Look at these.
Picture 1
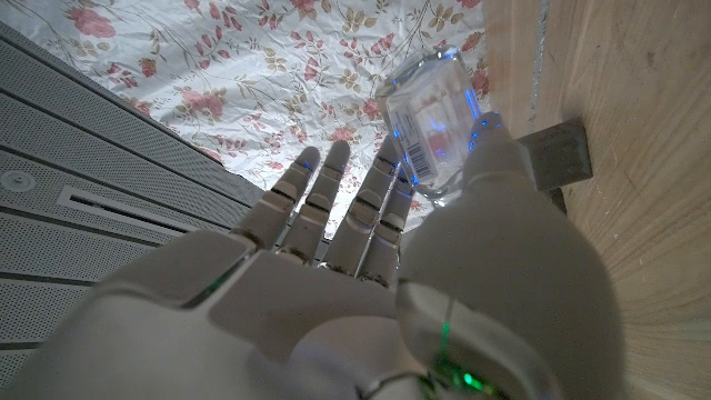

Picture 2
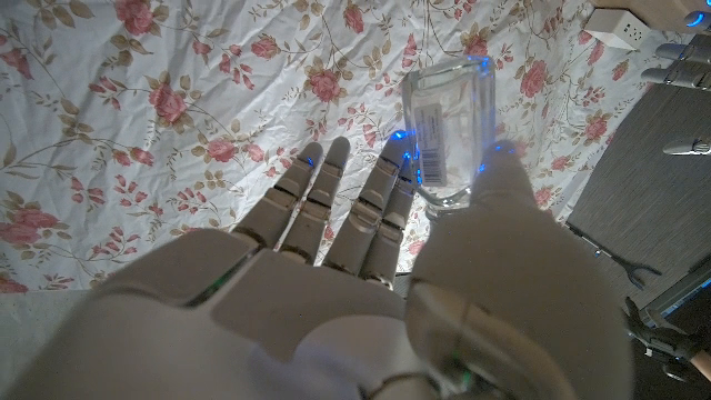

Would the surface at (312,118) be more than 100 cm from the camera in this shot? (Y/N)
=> N
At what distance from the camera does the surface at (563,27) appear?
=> about 61.1 cm
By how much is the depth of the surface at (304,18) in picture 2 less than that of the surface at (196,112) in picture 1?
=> 23.6 cm
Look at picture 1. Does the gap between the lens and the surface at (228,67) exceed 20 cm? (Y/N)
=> Y
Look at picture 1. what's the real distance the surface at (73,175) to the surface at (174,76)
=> about 94.5 cm
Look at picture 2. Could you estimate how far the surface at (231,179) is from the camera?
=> about 54.1 cm
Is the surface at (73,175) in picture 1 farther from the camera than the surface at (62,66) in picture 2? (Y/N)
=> Y
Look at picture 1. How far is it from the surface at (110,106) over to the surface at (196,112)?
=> about 102.4 cm
